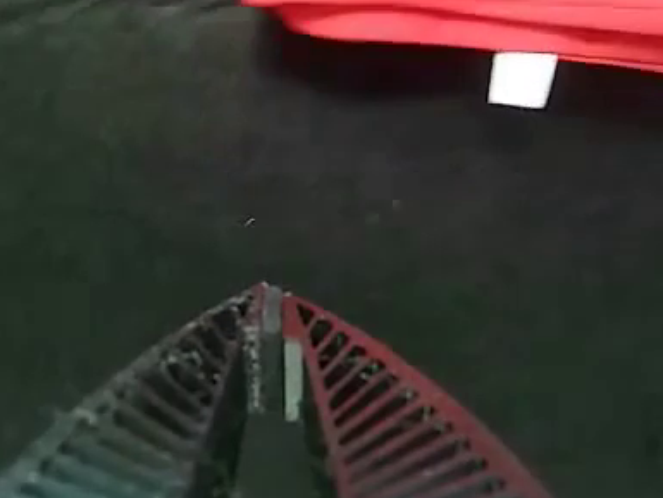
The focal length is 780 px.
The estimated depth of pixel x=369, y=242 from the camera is 27 centimeters.
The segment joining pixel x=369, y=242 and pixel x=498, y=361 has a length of 6 centimeters.
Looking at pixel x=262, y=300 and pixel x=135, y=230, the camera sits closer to pixel x=262, y=300.
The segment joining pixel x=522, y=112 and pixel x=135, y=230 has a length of 14 centimeters.
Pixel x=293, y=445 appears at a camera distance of 29 centimeters.
